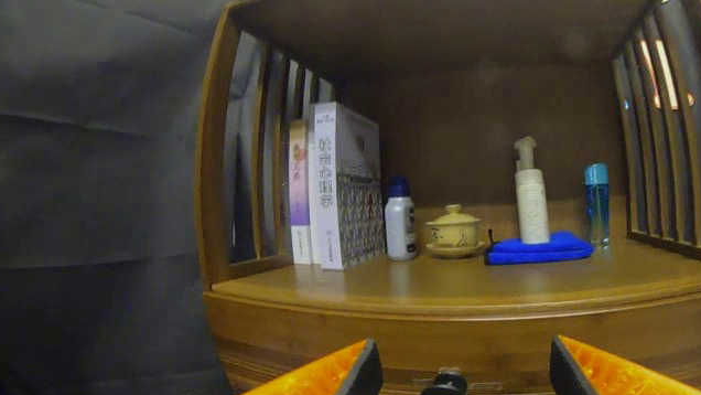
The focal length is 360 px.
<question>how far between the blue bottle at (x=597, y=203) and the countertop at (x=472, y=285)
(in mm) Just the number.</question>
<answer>262</answer>
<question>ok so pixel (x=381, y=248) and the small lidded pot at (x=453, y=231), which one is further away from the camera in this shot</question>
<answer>pixel (x=381, y=248)</answer>
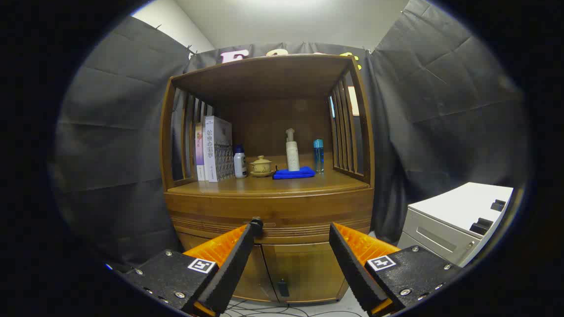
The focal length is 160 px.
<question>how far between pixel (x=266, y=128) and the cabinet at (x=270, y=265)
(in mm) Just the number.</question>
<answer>586</answer>
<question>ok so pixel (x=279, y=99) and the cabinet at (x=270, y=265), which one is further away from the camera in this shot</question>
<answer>pixel (x=279, y=99)</answer>
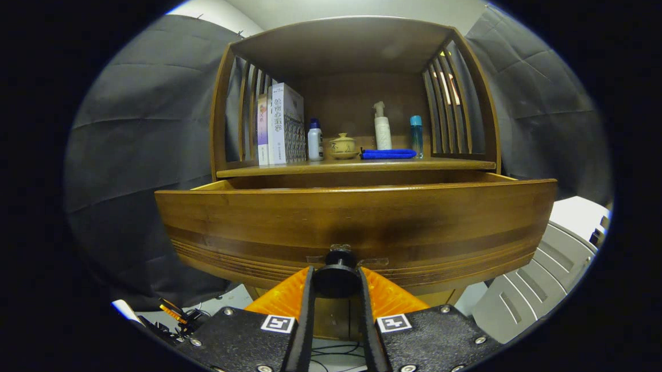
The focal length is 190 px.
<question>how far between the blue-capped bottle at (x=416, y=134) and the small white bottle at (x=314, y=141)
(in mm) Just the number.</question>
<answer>290</answer>
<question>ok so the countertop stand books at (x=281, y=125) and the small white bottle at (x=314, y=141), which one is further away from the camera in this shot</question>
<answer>small white bottle</answer>
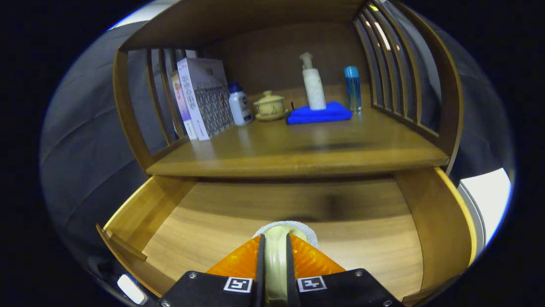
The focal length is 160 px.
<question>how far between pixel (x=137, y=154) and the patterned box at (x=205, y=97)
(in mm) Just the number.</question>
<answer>217</answer>
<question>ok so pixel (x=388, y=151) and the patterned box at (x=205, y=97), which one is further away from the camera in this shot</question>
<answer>patterned box at (x=205, y=97)</answer>
